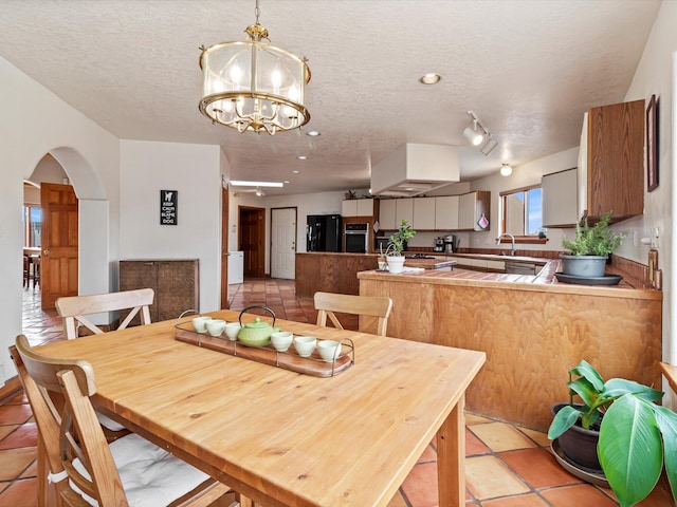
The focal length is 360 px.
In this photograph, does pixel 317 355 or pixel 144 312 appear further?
pixel 144 312

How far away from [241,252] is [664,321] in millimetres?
7934

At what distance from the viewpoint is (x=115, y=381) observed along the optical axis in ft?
3.54

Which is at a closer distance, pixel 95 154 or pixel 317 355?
pixel 317 355

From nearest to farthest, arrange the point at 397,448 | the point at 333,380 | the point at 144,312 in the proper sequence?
the point at 397,448 → the point at 333,380 → the point at 144,312

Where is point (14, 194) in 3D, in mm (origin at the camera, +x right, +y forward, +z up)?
(-2390, 2654, 433)

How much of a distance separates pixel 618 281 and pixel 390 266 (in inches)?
56.4

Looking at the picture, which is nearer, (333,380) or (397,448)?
(397,448)

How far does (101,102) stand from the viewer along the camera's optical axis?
10.7 ft

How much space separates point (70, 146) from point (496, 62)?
12.2ft

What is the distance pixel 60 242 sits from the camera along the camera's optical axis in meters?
5.34

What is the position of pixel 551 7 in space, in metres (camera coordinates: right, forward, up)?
(1.09, 1.84, 1.26)

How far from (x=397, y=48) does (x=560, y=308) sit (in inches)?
73.0

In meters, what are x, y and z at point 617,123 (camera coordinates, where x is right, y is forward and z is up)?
(1.58, 2.04, 0.74)

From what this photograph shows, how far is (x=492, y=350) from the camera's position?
7.47 feet

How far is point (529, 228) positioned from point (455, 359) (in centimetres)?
497

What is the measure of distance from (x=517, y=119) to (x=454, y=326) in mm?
2360

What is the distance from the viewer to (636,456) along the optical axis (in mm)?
1158

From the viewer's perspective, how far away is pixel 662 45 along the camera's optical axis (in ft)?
6.00

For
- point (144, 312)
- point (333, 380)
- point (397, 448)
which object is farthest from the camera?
point (144, 312)

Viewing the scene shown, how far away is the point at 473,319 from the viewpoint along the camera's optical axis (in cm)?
234

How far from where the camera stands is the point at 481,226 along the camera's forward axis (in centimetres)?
624

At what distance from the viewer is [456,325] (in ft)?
7.89
